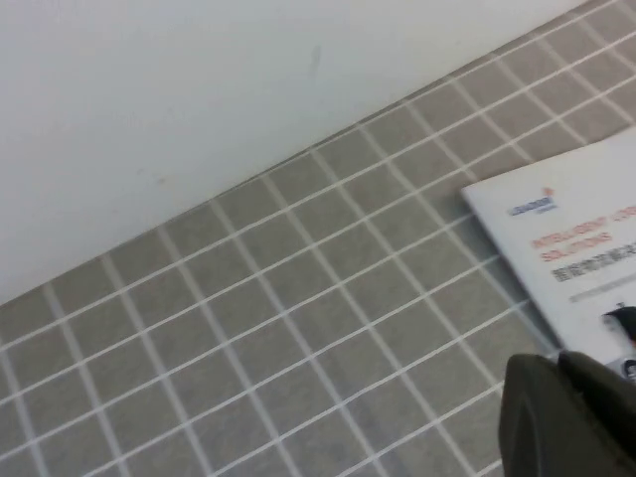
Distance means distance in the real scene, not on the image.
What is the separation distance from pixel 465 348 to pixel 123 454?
0.259m

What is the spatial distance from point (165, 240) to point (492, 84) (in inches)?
14.10

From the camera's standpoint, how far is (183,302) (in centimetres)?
49.0

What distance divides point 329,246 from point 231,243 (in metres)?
0.086

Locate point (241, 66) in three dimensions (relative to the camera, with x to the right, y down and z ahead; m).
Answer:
(-0.053, -0.131, 0.438)

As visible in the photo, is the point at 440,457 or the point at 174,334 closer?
the point at 440,457

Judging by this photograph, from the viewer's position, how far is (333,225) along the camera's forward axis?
0.525 m

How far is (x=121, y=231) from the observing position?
20.10 inches

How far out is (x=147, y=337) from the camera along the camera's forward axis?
47.5 centimetres

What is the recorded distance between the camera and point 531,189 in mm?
542

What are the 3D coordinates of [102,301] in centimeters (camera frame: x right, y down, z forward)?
(-17.4, 4.5, 49.6)

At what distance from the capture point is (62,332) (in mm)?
482

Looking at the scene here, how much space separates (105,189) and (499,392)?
32.9 centimetres

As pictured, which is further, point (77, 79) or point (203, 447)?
point (203, 447)

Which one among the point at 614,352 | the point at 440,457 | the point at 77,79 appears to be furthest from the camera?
the point at 614,352

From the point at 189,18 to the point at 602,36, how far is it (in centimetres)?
47.3

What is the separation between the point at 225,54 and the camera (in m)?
0.419

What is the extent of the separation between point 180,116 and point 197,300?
0.148m

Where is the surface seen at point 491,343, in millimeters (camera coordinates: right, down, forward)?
(134, 73, 456)

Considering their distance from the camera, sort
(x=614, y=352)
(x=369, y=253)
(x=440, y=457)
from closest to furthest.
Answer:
(x=440, y=457) → (x=614, y=352) → (x=369, y=253)

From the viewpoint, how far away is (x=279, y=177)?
55.9cm

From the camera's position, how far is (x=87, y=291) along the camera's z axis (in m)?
0.502
